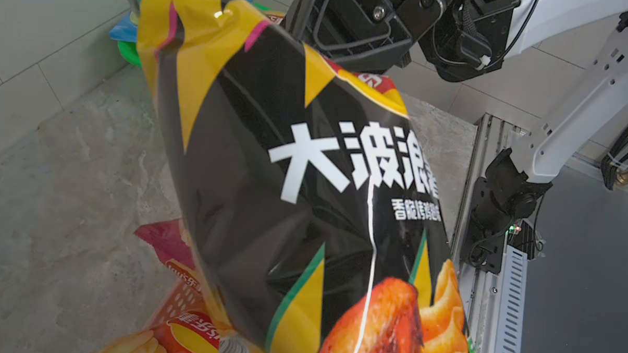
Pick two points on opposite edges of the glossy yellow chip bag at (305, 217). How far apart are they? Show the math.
Real span: about 8.6 cm
Edges: (191, 239), (437, 192)
Span in pixels = sqrt((437 - 191)^2 + (239 - 192)^2) = 250 px
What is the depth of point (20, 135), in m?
0.577
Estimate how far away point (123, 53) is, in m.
0.593
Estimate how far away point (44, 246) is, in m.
0.488
